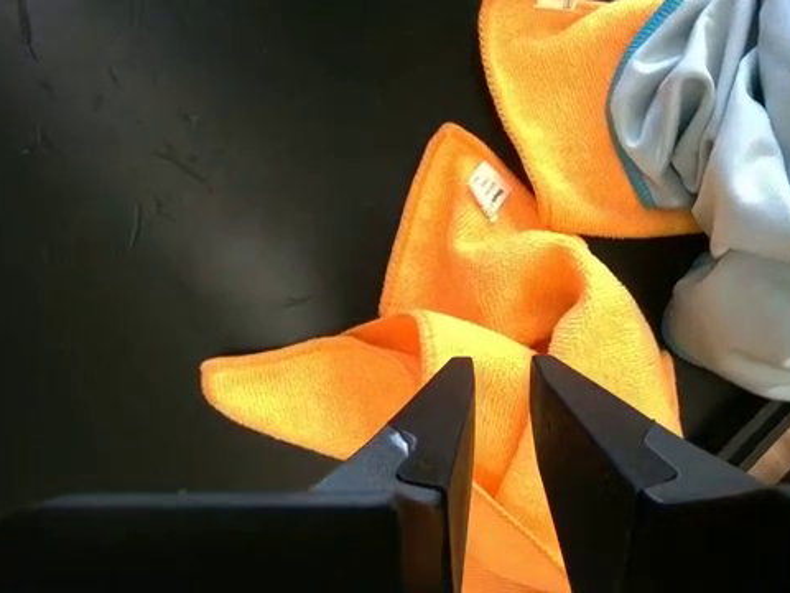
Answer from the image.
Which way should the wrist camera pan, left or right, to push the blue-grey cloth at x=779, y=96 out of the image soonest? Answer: left
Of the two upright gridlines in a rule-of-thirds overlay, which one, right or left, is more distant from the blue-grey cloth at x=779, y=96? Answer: left
